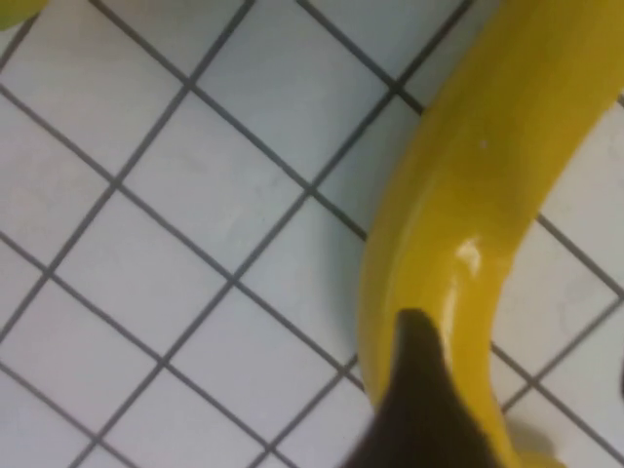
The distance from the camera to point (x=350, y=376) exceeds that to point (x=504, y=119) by 0.055 metres.
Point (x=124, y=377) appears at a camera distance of 0.221 metres.
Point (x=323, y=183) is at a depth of 0.198 metres.
